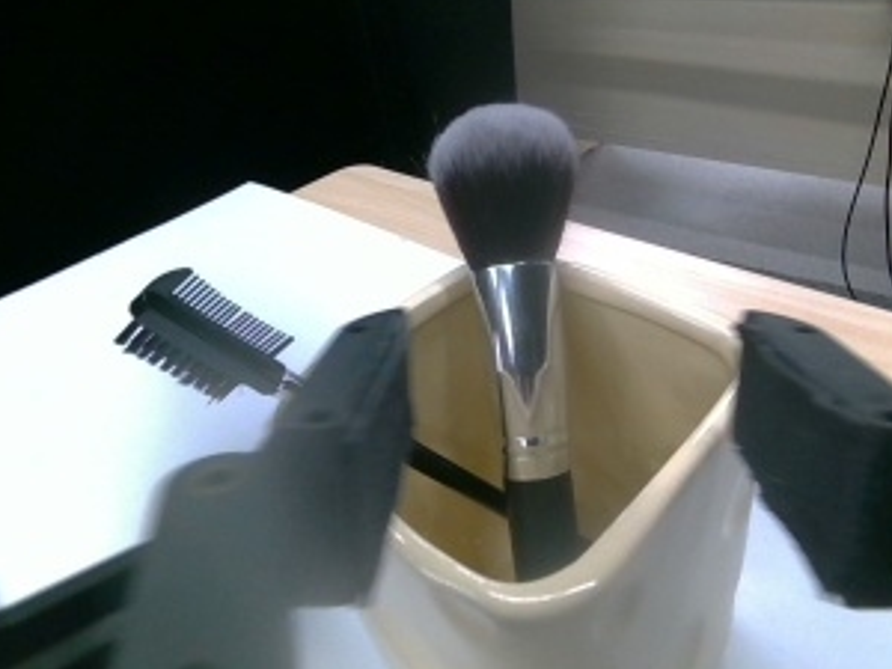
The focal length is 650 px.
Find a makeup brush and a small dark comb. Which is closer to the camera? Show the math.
Makeup brush: pixel (501, 153), depth ≈ 14.6 cm
Small dark comb: pixel (191, 334), depth ≈ 11.6 cm
Compare the depths: 11.6 < 14.6
Answer: small dark comb
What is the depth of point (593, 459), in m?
0.187
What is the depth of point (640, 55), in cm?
139.3
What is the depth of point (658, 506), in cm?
10.3
